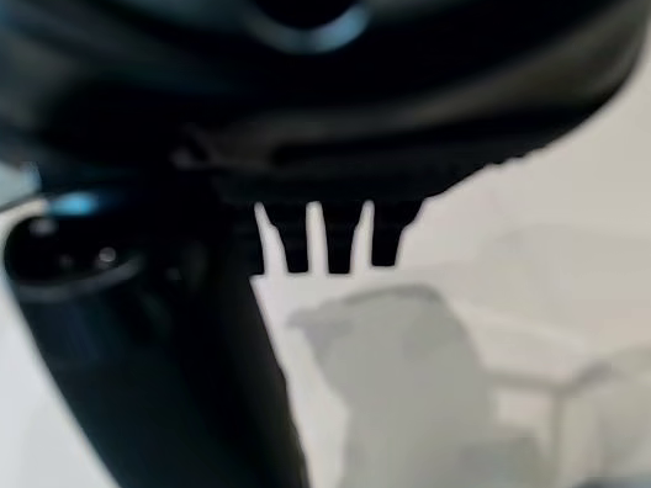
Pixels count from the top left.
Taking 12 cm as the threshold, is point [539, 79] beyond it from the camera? no
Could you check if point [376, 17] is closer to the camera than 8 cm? yes
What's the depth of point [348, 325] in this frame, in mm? 226 mm
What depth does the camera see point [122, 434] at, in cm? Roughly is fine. 7 cm
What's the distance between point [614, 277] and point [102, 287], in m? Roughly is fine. 0.22 m
